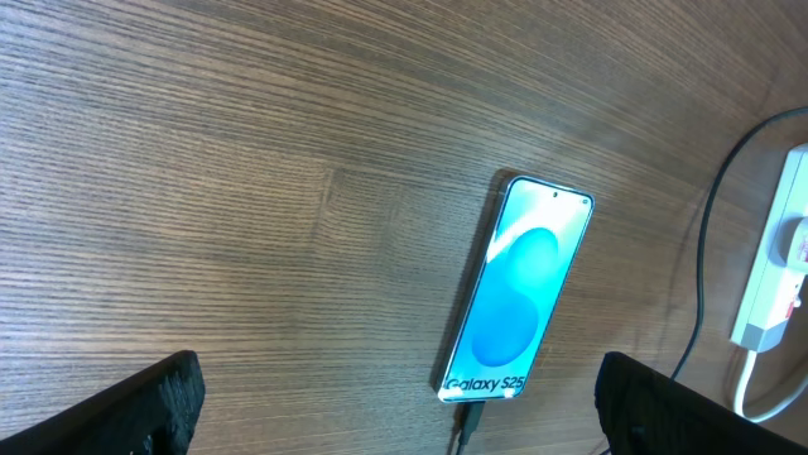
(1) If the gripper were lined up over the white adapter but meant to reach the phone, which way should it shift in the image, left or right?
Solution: Left.
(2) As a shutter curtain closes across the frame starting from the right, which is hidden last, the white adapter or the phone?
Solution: The phone.
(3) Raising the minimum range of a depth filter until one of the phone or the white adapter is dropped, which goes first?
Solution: The phone.
